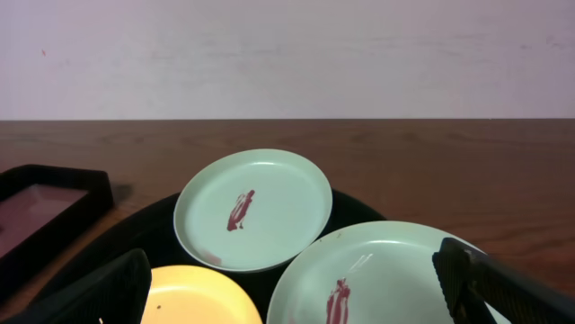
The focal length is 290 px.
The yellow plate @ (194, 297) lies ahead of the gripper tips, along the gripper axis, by 116mm.
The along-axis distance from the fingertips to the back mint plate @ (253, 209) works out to 223mm.
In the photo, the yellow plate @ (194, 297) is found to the left of the gripper.
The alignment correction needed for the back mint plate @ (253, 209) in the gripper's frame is 39mm left and 127mm down.
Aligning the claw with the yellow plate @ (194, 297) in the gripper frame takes 83mm left and 151mm down.
